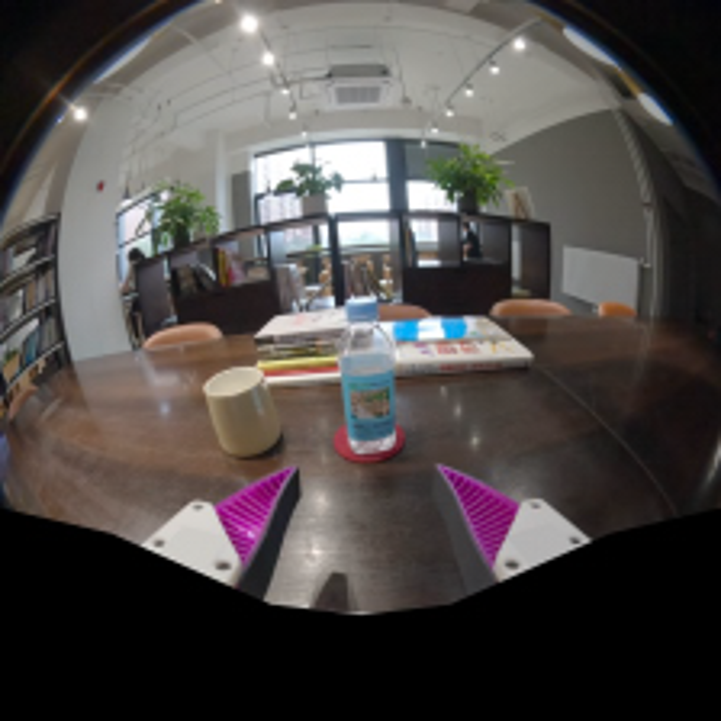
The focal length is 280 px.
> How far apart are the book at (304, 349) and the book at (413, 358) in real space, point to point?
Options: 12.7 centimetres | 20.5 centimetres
20.5 centimetres
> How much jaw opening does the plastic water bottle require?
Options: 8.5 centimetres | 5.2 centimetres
5.2 centimetres
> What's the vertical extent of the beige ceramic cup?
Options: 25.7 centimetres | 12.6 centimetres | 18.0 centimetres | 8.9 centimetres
8.9 centimetres
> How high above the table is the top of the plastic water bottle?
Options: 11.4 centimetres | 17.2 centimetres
17.2 centimetres
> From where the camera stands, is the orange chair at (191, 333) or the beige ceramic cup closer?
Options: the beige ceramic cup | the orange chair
the beige ceramic cup
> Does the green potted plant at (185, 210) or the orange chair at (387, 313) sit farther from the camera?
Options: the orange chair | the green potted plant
the green potted plant
